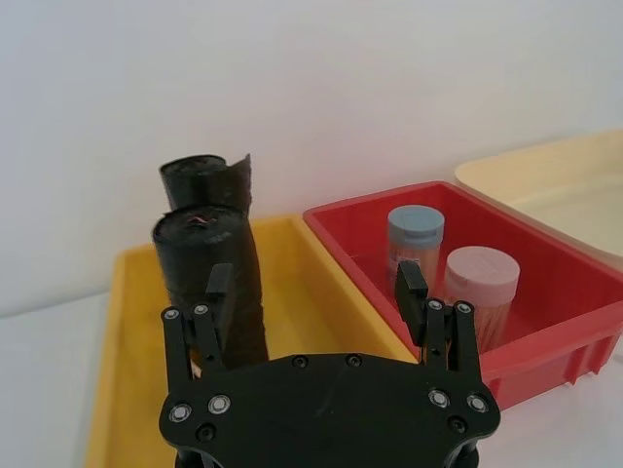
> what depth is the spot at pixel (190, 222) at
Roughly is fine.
0.19 m
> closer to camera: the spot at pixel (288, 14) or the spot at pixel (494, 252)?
the spot at pixel (494, 252)
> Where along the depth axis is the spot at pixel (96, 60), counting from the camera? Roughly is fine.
0.34 m
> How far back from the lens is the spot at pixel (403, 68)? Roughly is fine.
0.44 m
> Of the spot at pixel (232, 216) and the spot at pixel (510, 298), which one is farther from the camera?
the spot at pixel (510, 298)
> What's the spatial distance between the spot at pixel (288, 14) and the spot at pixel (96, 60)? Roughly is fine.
0.18 m
